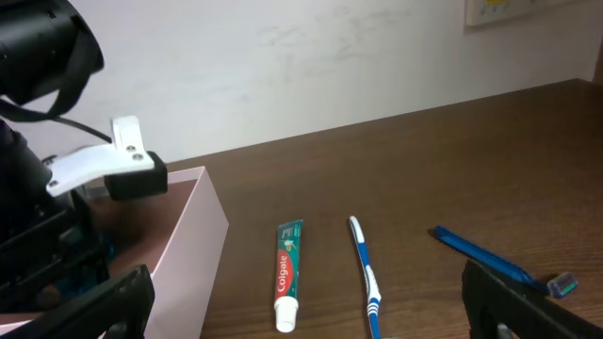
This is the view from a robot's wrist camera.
- At what distance from the camera does the surface at (520, 107) appear?
- around 53.8 cm
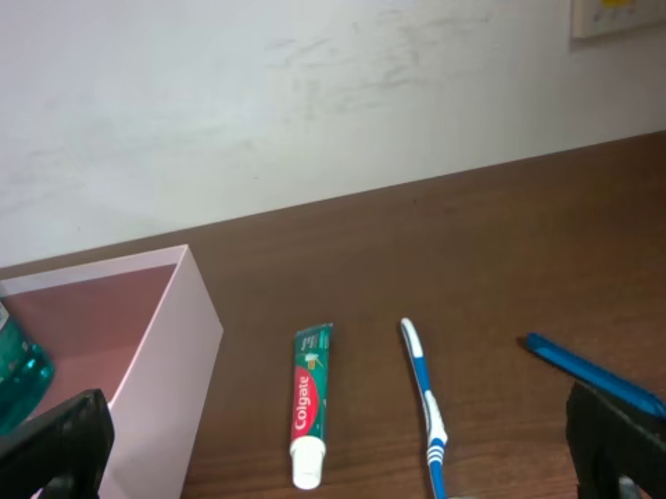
- At what distance from the camera does the surface at (214, 470) appear?
- around 28.4 cm
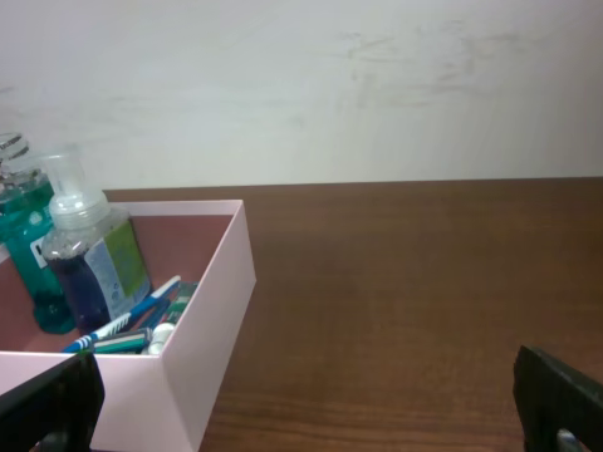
- At what distance from the camera does the surface at (425, 19) appear?
- around 50.9 cm
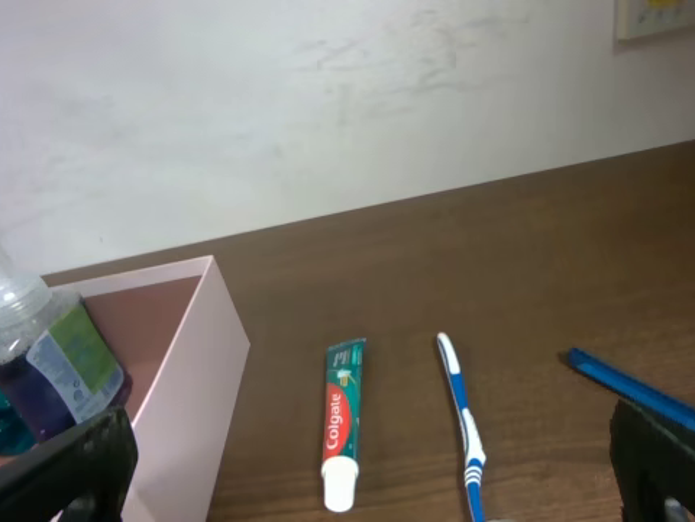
- At what distance from the camera does the surface at (482, 145) appear?
- around 59.1 cm
